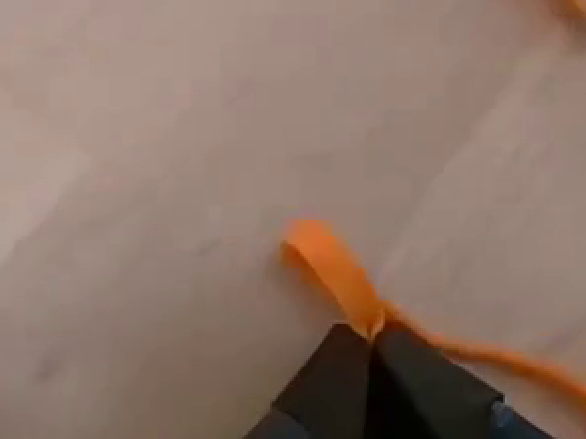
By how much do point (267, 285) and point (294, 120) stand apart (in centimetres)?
2.8

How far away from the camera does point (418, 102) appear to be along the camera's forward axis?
11.5cm

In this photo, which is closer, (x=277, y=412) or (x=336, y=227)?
(x=277, y=412)

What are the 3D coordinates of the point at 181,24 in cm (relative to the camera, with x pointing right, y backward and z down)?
(-1.8, -10.9, -3.2)

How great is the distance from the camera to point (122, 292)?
0.10 metres

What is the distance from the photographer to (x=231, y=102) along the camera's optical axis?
108 millimetres

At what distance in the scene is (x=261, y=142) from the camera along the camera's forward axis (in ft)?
0.35

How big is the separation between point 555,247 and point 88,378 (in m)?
0.08

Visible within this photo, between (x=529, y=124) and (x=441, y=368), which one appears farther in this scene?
(x=529, y=124)

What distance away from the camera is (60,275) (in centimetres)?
9.9

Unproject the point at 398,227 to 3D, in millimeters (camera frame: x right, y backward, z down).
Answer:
(18, -110, 1)

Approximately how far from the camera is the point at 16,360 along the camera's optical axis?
0.314ft

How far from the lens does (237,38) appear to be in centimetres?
11.0

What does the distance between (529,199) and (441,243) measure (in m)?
0.02

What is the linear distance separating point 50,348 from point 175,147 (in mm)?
37

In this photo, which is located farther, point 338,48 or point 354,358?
point 338,48

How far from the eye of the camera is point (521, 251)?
0.373ft
